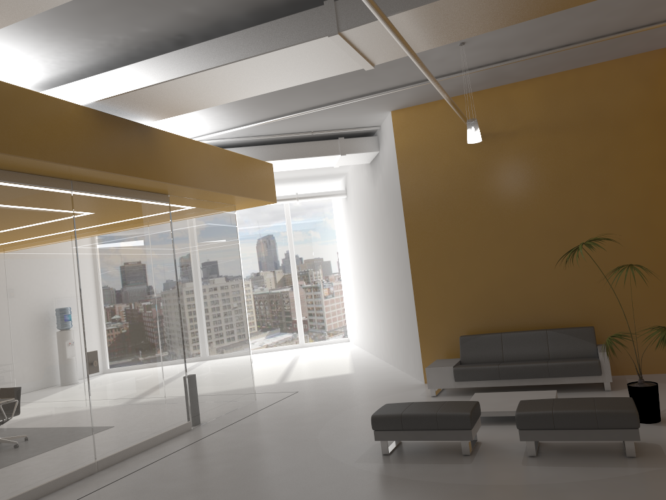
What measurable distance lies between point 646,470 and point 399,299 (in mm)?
6004

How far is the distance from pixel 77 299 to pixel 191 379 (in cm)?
224

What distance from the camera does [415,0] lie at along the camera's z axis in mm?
4945

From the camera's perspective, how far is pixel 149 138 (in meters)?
7.17

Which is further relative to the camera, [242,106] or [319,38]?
[242,106]

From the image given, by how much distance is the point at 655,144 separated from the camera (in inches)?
318

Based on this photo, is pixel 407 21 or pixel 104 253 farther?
pixel 104 253

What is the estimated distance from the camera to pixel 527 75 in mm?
8578

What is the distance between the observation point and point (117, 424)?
22.2 feet

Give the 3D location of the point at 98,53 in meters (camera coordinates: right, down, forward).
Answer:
(-2.51, -2.10, 6.17)

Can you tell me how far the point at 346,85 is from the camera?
809cm

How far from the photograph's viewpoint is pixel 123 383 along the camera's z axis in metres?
6.93

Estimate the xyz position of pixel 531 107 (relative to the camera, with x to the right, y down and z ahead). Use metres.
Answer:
(3.01, -2.15, 8.73)

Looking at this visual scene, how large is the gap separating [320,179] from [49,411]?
10036 millimetres

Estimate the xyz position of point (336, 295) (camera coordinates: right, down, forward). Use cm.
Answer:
(11, 138, 1737)

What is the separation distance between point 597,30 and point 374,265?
6.43 metres

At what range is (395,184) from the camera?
9834 mm

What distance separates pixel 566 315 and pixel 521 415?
3.75 m

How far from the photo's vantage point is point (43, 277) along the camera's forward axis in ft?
20.0

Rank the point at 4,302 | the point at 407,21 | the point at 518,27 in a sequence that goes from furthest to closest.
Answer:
the point at 518,27 > the point at 4,302 > the point at 407,21

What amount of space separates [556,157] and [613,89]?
1.21 m

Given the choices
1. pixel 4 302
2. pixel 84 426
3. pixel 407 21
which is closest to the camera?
pixel 407 21

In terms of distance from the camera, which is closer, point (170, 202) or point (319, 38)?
point (319, 38)
